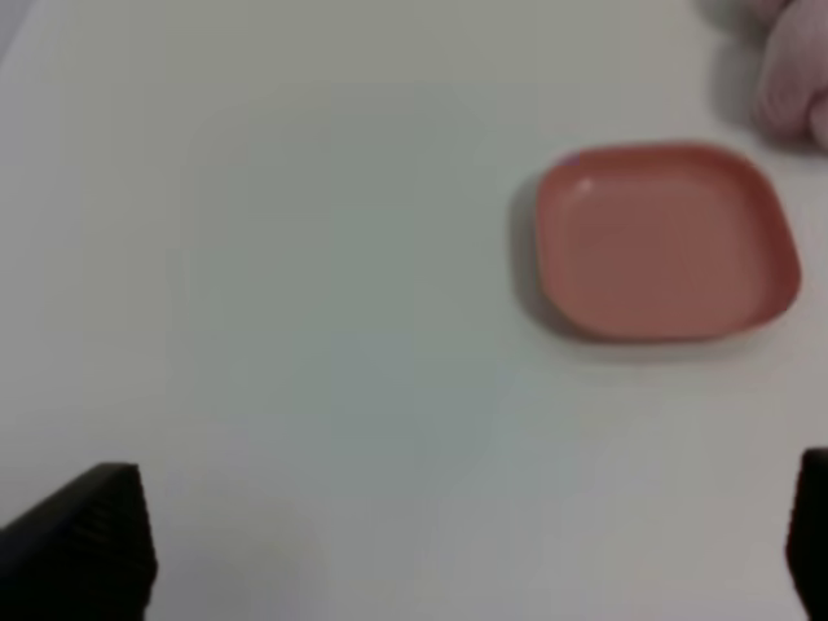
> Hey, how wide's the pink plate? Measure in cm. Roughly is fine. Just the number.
14
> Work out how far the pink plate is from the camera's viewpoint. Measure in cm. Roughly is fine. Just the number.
45
